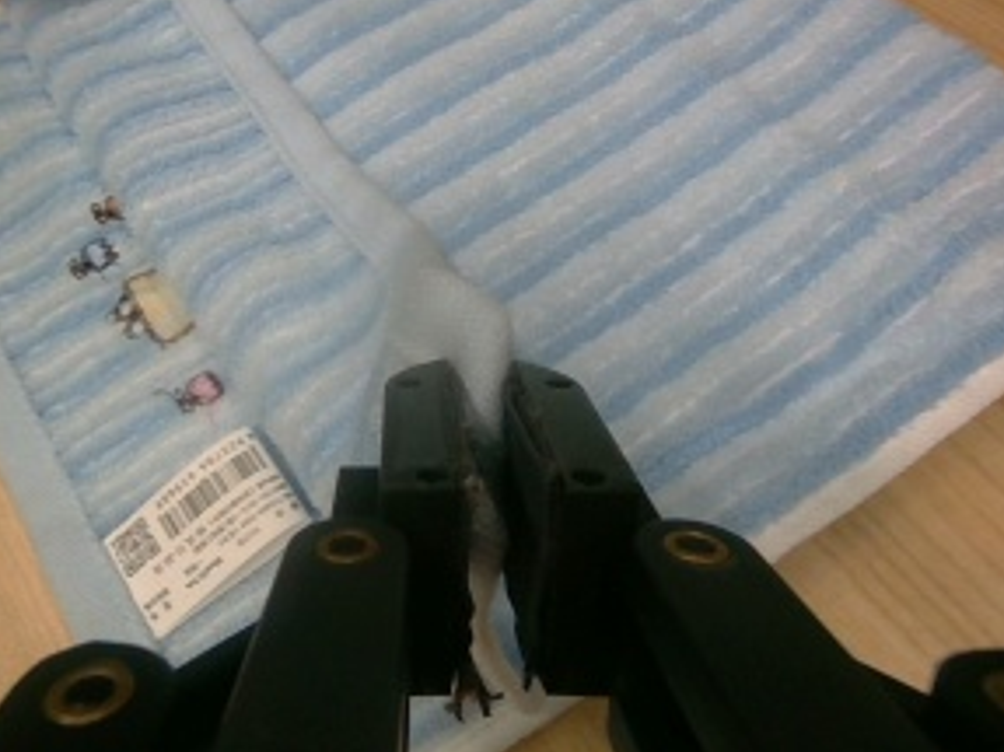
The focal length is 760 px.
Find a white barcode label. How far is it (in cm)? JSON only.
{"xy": [218, 519], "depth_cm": 16.9}
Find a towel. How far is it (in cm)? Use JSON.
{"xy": [694, 190], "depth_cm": 19.4}
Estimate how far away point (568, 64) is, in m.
0.214
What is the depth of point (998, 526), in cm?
15.7
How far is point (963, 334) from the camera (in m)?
0.174
